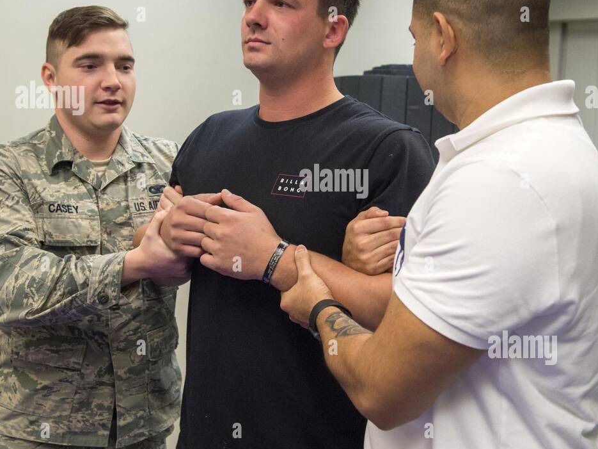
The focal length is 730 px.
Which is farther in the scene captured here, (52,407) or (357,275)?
(52,407)

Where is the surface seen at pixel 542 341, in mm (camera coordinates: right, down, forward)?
(308, 149, 912)

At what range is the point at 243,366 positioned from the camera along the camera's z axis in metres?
1.36

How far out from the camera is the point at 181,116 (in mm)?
2736

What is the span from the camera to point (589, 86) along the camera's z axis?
15.1ft

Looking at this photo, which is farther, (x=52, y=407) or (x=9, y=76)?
(x=9, y=76)

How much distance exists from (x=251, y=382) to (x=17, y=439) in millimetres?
597

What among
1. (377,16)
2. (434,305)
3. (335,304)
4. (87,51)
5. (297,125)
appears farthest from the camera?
(377,16)

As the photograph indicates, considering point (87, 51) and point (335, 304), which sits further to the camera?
point (87, 51)

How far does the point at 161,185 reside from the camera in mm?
1801

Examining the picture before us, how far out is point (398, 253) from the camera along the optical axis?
3.50ft

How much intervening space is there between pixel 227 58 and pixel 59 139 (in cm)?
130

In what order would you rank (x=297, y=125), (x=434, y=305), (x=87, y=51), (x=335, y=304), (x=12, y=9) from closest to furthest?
(x=434, y=305) → (x=335, y=304) → (x=297, y=125) → (x=87, y=51) → (x=12, y=9)

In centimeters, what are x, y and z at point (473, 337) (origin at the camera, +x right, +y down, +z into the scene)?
(21, 14, 87)

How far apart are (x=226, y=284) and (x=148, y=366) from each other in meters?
0.40

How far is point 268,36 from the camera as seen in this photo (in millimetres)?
1390

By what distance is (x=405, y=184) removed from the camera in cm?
130

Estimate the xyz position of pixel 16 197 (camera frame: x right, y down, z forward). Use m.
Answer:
(-0.60, -0.06, 1.58)

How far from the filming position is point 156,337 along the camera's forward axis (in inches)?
67.1

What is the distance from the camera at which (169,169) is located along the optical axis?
186 centimetres

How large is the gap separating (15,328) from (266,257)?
2.27ft

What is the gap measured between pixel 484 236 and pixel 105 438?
3.62 ft

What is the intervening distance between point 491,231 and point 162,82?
78.7 inches
